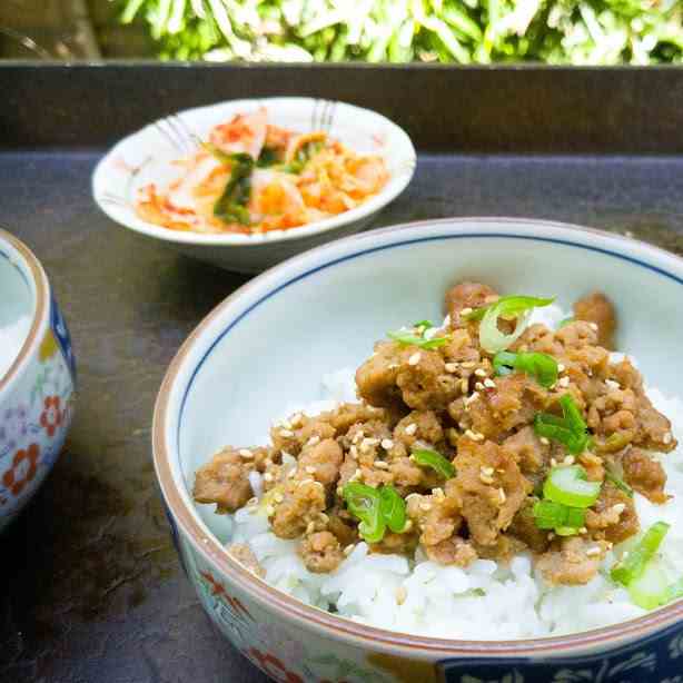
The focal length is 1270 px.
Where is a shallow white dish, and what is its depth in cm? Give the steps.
Location: (281, 112)
Opposite edges: (92, 192), (415, 159)
Span in pixels = √((415 - 92)² + (192 - 159)²) = 325 px
Real span ≈ 11.5 cm
Distance = focal length × real span / span in pixels = 1270 × 11.5 / 325 = 44.9 cm
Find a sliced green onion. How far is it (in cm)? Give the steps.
Location: (510, 306)
Opposite edges: (463, 316), (554, 298)
Span in pixels = √((554 - 463)² + (316 - 298)²) = 93 px
Real span ≈ 2.2 cm
Distance = focal length × real span / span in pixels = 1270 × 2.2 / 93 = 30.0 cm
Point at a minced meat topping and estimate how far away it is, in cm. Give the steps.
Location: (464, 449)
Opposite edges: (194, 493), (664, 416)
Span in pixels = √((664 - 194)² + (493 - 416)²) = 476 px
Real span ≈ 10.7 cm
Distance = focal length × real span / span in pixels = 1270 × 10.7 / 476 = 28.5 cm
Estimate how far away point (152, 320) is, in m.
0.399
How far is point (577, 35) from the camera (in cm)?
55.3
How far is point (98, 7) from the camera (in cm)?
58.8
